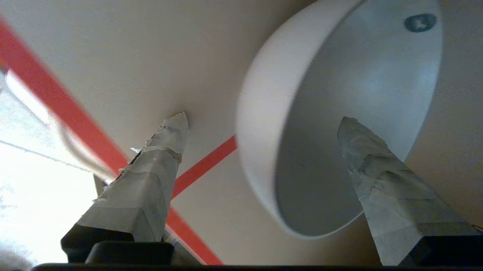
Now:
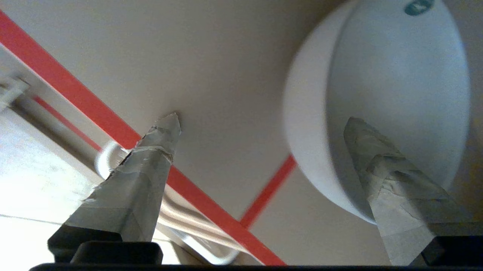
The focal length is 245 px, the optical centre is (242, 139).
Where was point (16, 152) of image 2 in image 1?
out of view
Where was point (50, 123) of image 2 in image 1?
out of view
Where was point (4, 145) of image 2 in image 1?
out of view
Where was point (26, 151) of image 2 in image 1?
out of view
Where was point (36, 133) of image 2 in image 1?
out of view
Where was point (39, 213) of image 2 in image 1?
out of view
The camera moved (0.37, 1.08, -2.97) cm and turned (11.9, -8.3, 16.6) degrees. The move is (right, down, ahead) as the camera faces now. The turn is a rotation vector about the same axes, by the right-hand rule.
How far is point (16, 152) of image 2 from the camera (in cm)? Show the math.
Same point in image 1: out of view, so can't triangulate
Depth by eye ≈ 47.8 cm
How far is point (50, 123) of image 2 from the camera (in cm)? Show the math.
Same point in image 1: out of view, so can't triangulate
Depth by eye ≈ 43.5 cm
